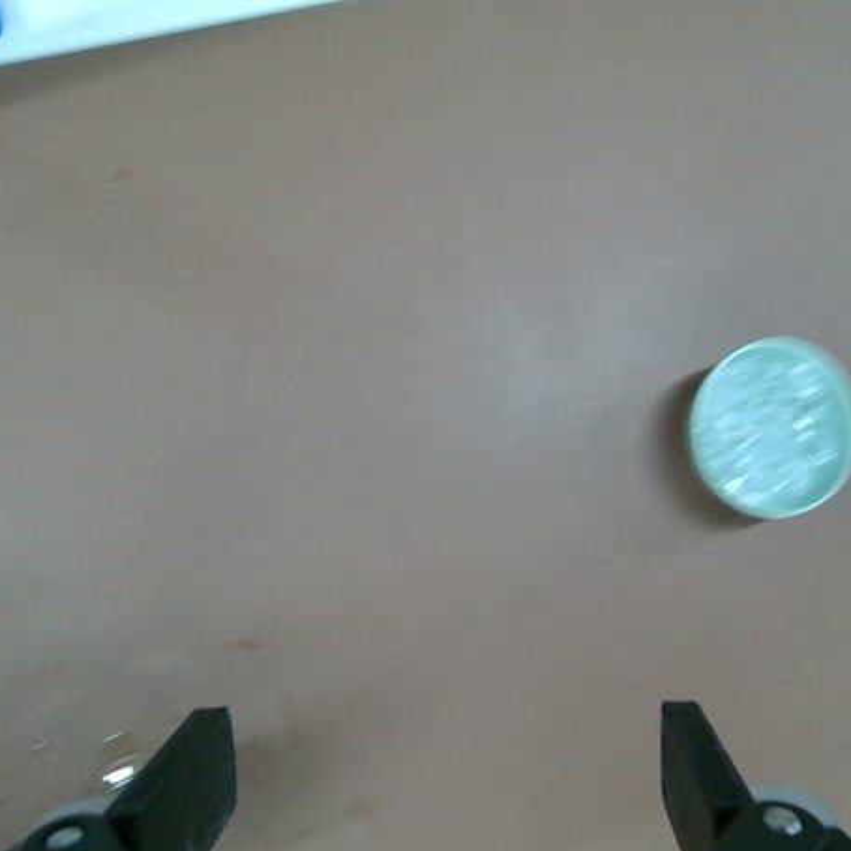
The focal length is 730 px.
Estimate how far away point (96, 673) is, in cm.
51.6
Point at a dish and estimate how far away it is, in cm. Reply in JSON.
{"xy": [778, 426], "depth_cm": 56.5}
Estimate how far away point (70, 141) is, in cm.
52.6
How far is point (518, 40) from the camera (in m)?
0.58
